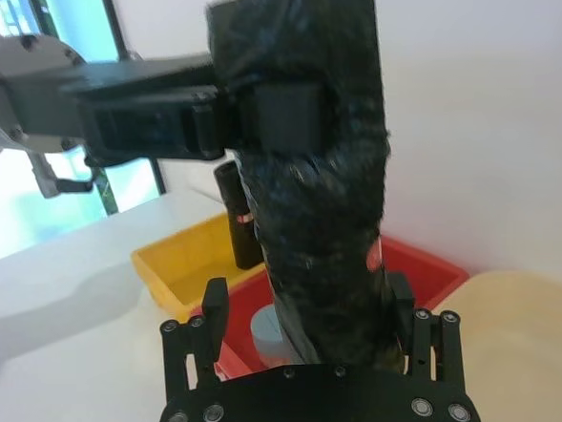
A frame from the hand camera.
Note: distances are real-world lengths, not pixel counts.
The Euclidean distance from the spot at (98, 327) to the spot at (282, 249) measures 46.4 centimeters.
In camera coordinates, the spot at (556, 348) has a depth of 35.6 centimeters.
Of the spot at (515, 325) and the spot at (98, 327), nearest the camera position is the spot at (515, 325).
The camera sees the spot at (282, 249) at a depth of 13.5 centimeters.
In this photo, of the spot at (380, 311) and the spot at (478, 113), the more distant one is the spot at (478, 113).
